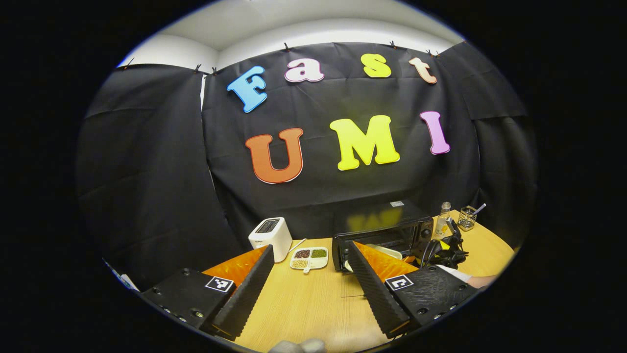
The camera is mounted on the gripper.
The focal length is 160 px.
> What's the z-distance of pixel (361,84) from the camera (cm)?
It's roughly 66.0 centimetres from the lens.
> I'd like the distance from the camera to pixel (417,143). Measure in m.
Its depth is about 0.659 metres.
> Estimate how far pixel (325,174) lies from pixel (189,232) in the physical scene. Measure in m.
Roughly 0.746 metres in a straight line.
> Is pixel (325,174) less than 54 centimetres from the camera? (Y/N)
N
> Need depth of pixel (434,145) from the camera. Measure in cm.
63.6 centimetres or so.
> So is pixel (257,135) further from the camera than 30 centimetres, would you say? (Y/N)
Y
